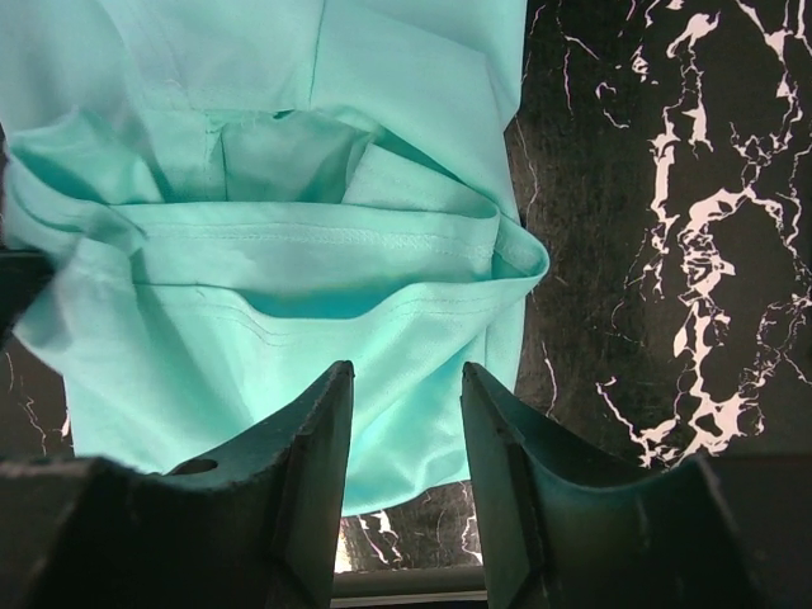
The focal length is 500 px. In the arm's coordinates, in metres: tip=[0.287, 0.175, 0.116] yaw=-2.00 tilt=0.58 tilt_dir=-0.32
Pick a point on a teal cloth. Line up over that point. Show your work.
Teal cloth: pixel (263, 190)
Where the gripper would land: (417, 312)
Gap right in the picture ≈ -0.071 m
Gap up in the picture ≈ 0.049 m
Picture right, in the arm's axes = (cos(yaw), sin(yaw)) = (cos(-2.00), sin(-2.00)) = (-0.416, -0.909)
Picture up, in the arm's axes = (-sin(yaw), cos(yaw)) = (0.909, -0.416)
Move = gap right × picture right + gap up × picture up = -0.071 × (-0.416, -0.909) + 0.049 × (0.909, -0.416) = (0.074, 0.044) m
New position = tip + move = (0.287, 0.175) + (0.074, 0.044) = (0.361, 0.219) m
Length of the move = √(0.074² + 0.044²) = 0.086 m
Lined up before the move (within 0.02 m)? 0.086 ≥ 0.02, so no
